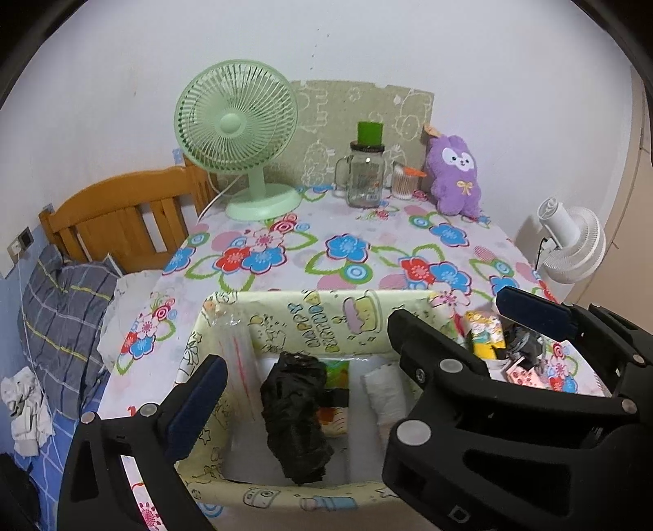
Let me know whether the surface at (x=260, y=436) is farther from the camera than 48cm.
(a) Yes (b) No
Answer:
(b)
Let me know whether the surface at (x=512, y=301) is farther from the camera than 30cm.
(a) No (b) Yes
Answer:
(a)
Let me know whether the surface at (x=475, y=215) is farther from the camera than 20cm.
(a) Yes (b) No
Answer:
(a)
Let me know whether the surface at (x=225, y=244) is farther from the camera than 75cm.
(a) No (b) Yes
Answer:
(a)
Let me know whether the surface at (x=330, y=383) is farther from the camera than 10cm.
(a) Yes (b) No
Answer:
(a)
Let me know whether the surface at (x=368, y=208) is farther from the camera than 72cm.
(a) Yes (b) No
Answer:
(b)
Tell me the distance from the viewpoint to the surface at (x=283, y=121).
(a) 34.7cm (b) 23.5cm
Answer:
(a)
